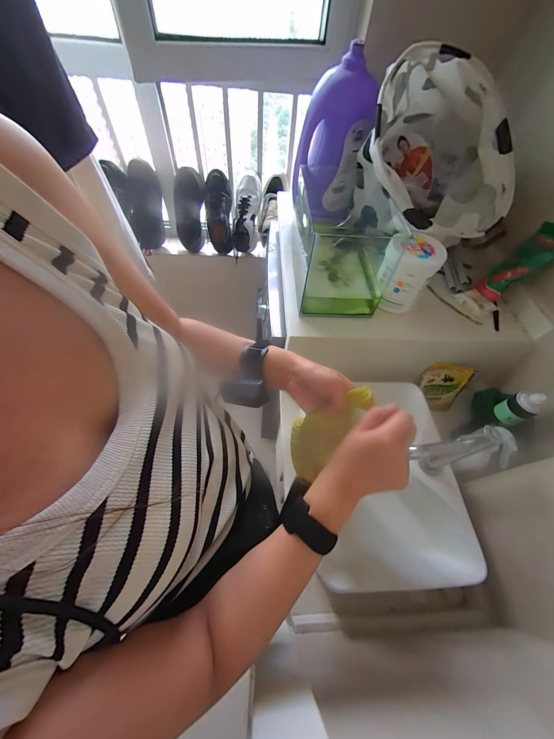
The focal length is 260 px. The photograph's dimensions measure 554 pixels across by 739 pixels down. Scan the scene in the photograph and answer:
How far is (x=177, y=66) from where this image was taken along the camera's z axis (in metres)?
0.70

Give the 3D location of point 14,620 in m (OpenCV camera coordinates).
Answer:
(-0.123, 0.117, 0.123)

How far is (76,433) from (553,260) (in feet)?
3.01

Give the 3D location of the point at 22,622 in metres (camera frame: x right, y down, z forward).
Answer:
(-0.121, 0.121, 0.125)

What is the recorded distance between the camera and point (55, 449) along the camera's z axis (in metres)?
0.17

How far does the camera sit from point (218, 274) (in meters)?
1.28

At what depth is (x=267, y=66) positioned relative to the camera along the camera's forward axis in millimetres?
783

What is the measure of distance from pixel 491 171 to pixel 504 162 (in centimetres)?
2.4

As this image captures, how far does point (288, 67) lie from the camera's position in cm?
79.0

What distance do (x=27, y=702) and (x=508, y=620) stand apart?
682 millimetres

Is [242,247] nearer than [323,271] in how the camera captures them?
No

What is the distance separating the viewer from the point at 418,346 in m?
0.63

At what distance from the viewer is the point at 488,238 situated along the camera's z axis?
624 mm

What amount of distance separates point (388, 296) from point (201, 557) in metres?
0.61

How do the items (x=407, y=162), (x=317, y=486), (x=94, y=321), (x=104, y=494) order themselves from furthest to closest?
(x=407, y=162)
(x=317, y=486)
(x=94, y=321)
(x=104, y=494)

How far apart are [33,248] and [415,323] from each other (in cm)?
67.9

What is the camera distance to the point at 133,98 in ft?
3.02

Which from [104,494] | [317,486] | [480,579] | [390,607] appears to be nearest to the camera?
[104,494]

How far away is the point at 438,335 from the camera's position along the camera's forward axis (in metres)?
0.61

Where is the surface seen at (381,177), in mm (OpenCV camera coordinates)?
(225, -413, 567)

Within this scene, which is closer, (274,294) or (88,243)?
(88,243)

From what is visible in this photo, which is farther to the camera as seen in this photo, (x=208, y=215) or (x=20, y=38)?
(x=208, y=215)

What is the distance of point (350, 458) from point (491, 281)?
26.71 inches
